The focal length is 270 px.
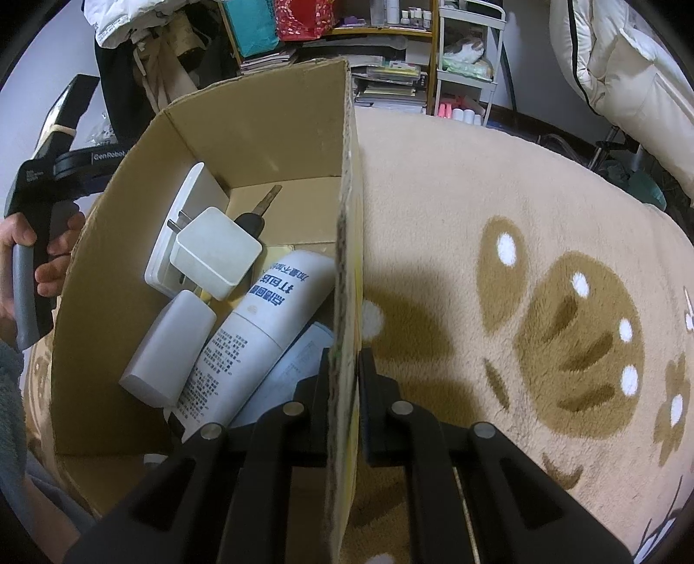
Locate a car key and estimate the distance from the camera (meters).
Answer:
[256, 215], 0.200 meters

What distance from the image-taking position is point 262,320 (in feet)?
0.435

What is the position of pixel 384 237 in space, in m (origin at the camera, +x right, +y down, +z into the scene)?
(0.027, -0.037, 0.194)

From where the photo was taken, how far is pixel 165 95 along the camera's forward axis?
0.630 metres

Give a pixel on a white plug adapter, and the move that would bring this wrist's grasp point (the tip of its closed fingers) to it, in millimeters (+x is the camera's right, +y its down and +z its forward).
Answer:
(215, 252), offset (-85, -59, 25)

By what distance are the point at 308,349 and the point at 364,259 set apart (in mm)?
81

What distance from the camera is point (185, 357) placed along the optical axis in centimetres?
11.8

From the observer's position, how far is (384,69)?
0.670 m

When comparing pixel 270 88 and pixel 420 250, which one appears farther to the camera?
pixel 420 250

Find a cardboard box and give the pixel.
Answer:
(347,217)

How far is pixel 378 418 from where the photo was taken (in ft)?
0.247

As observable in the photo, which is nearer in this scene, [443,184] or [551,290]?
[551,290]

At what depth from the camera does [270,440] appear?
0.202 feet

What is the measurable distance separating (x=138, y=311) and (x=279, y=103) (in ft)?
0.547

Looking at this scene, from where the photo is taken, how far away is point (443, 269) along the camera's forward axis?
0.584ft

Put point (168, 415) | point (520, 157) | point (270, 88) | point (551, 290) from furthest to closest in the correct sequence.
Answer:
point (520, 157) > point (551, 290) > point (270, 88) > point (168, 415)

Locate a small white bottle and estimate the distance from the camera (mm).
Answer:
(169, 347), 111 mm

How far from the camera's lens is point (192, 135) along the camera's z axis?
157 millimetres

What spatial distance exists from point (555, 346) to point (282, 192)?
0.247m

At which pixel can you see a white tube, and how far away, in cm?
(260, 330), 13.0 cm

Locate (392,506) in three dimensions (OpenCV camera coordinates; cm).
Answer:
(2.7, 13.2, 11.9)

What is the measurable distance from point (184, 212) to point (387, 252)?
150 millimetres
